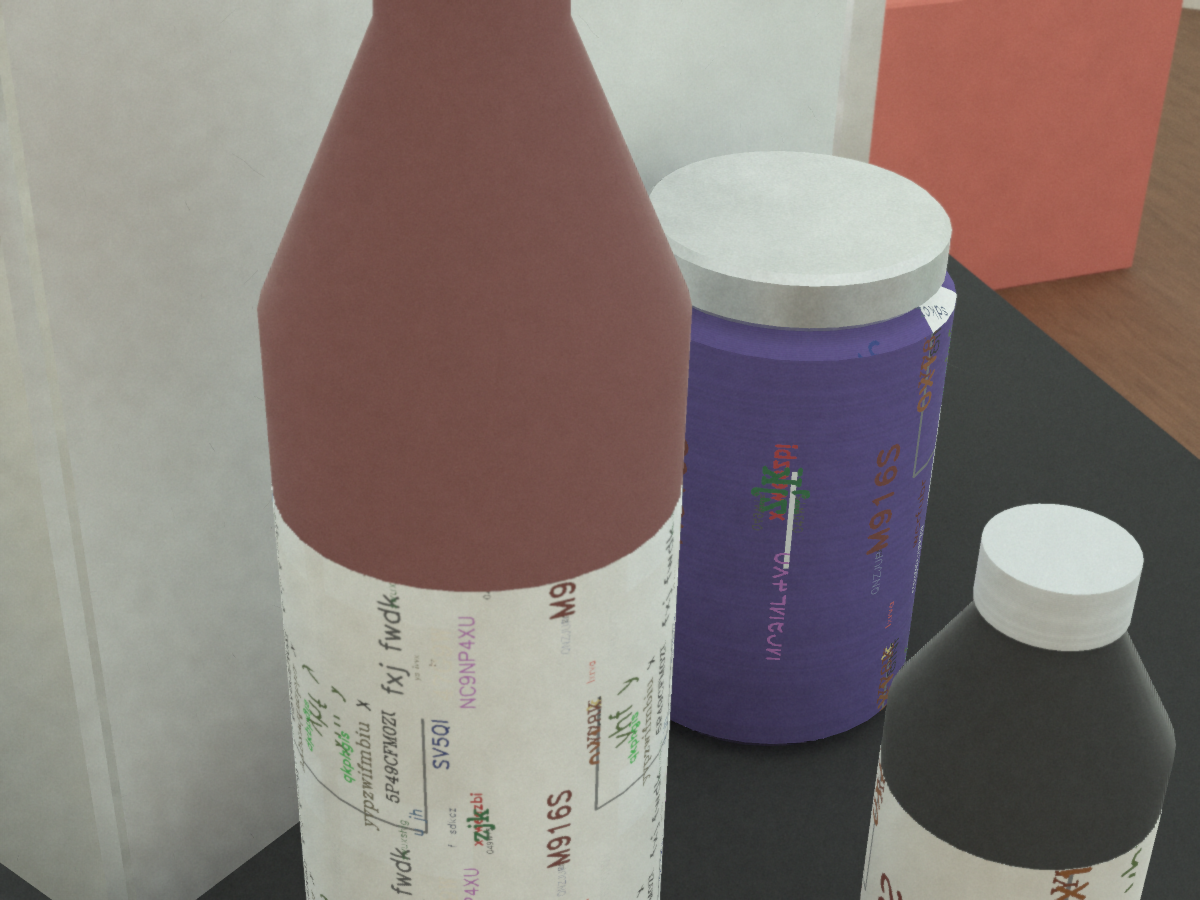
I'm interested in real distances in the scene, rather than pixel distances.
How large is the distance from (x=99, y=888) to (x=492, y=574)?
178 millimetres

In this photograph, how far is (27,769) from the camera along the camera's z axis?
43.0 cm

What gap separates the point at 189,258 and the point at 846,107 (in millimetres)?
1696

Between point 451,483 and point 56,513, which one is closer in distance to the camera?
point 451,483

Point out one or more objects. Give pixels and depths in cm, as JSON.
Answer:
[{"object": "jar", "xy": [802, 436], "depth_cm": 44.7}]

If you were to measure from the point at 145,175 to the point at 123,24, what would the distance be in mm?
31

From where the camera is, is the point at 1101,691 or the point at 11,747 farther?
the point at 11,747

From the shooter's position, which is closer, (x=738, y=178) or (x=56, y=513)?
(x=56, y=513)

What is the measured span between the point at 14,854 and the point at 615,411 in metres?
0.236

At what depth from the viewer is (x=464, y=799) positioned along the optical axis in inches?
13.23

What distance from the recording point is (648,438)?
1.028ft

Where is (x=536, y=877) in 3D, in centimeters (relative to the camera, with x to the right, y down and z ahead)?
(-1.2, 8.1, 34.9)

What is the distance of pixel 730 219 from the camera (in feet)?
1.493

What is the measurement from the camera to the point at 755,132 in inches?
21.44

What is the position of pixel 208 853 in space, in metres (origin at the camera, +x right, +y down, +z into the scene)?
(-0.096, 0.099, 0.451)

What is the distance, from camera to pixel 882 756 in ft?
1.239

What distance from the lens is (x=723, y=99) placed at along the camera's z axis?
1.718 ft

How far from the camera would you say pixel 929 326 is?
450 mm
